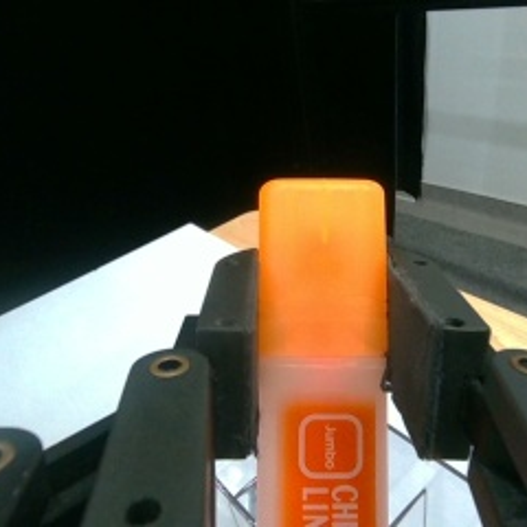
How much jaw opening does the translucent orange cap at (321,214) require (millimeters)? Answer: 25 millimeters.
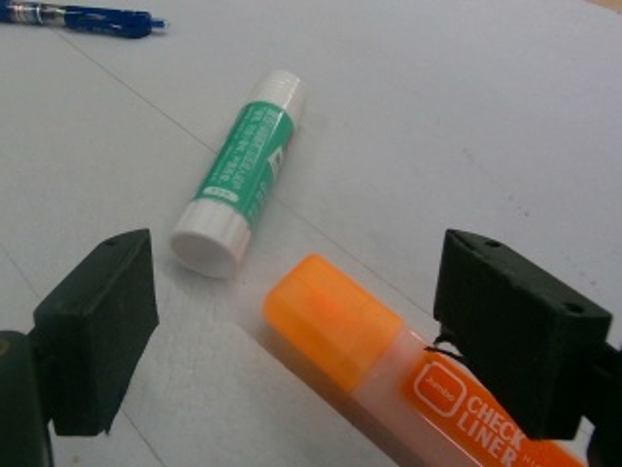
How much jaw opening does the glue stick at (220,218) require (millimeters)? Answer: 22 millimeters.
